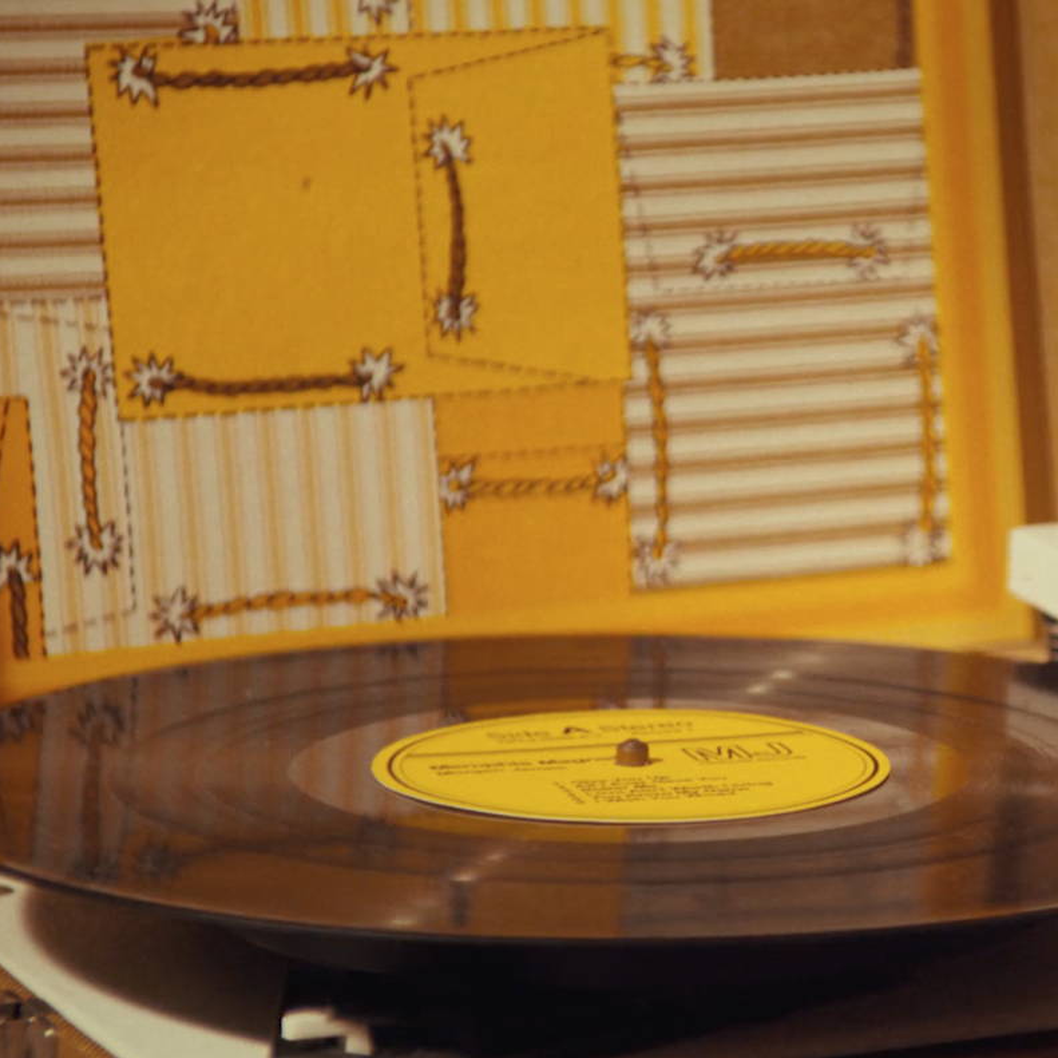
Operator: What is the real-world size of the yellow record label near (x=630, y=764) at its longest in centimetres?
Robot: About 11cm.
